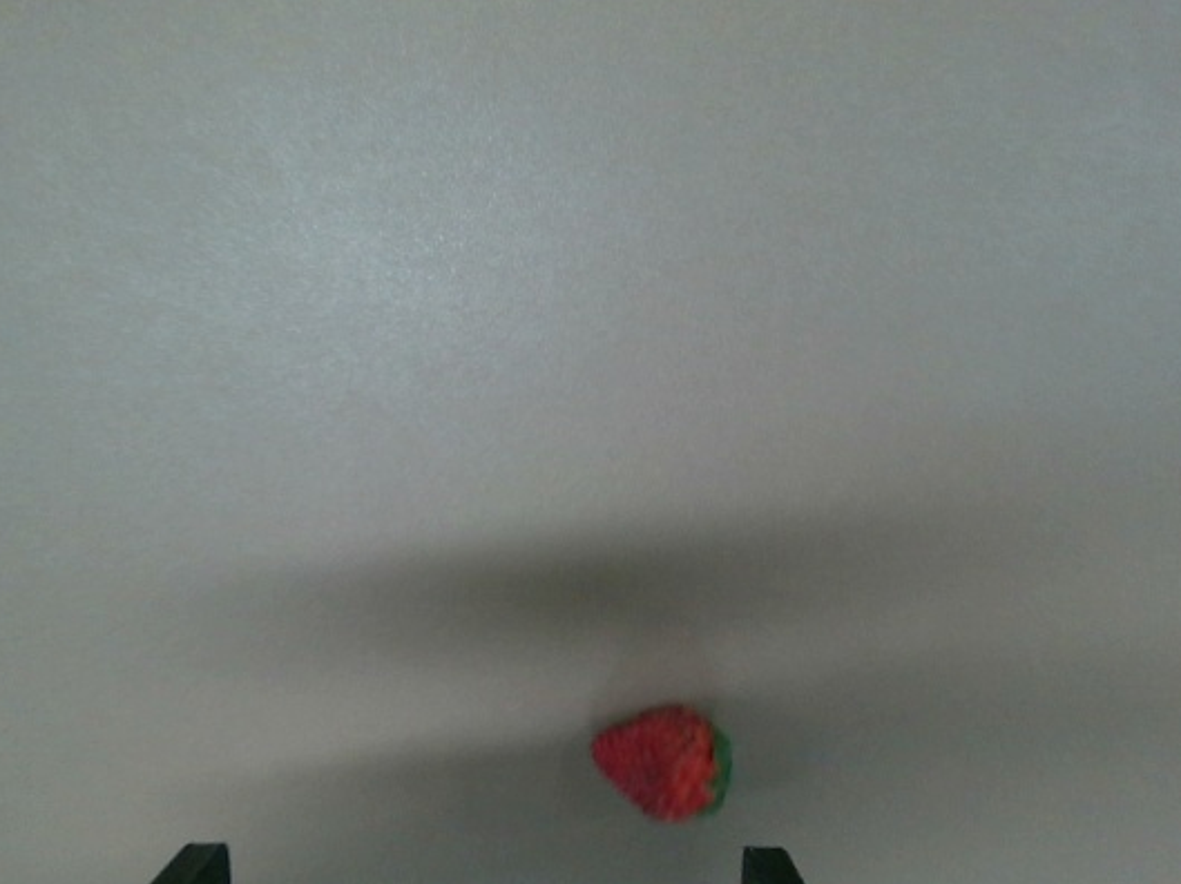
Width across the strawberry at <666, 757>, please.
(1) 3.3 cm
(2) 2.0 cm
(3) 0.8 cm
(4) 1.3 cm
1
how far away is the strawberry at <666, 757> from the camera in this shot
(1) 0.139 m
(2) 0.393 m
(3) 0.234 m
3
